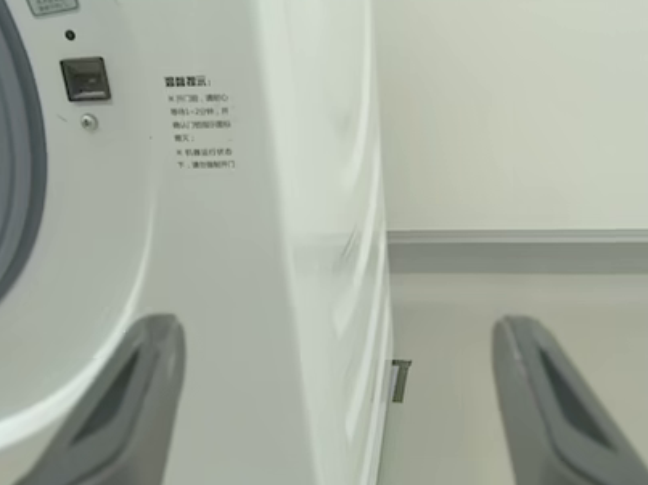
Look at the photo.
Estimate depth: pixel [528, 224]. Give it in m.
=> Approximately 1.104 m
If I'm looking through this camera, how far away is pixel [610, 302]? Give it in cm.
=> Approximately 110.8 cm
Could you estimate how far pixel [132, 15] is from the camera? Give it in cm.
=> Approximately 37.1 cm
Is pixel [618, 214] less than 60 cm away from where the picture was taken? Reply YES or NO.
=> NO
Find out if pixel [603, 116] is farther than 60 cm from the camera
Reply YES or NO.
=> YES
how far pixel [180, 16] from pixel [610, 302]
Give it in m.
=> Approximately 0.895 m
